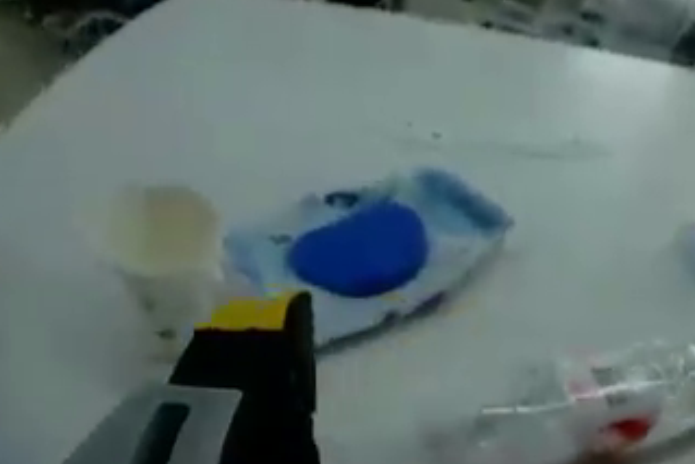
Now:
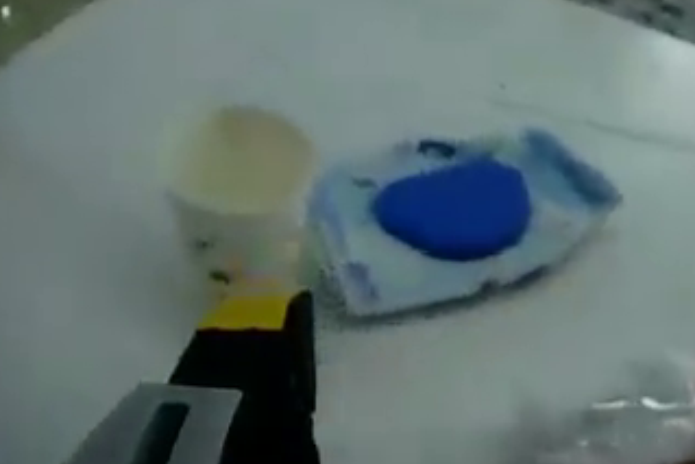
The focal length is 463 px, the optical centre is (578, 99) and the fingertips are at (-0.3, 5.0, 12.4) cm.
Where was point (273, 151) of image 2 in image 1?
[191, 223]
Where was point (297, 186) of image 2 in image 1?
[209, 251]
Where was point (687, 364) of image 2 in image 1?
[565, 366]
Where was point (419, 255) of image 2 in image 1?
[330, 296]
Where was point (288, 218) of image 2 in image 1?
[210, 279]
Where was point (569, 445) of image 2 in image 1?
[471, 447]
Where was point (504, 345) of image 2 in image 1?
[409, 365]
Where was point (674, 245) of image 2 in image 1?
[578, 254]
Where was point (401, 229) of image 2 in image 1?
[314, 275]
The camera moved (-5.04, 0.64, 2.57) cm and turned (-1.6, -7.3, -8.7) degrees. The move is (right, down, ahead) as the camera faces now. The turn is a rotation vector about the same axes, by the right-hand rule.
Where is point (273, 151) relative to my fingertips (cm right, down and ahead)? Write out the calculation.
In image 1: (191, 223)
Lens distortion: too large to triangulate
Depth by eye ≈ 15.7 cm
Right of the camera ≈ -12.4 cm
Down from the camera ≈ 2.1 cm
From the fingertips = (right, down, depth) - fingertips = (-12.4, 2.1, 15.7) - (-0.3, 5.0, 12.4) = (-12.1, -2.9, 3.3) cm
Between the fingers? no
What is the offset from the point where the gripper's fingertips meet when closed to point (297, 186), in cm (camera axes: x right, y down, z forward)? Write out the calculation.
In image 1: (209, 251)
Lens distortion: too large to triangulate
Depth by eye ≈ 15.1 cm
Right of the camera ≈ -10.7 cm
Down from the camera ≈ 3.3 cm
From the fingertips = (right, down, depth) - fingertips = (-10.7, 3.3, 15.1) - (-0.3, 5.0, 12.4) = (-10.4, -1.7, 2.7) cm
Between the fingers? no
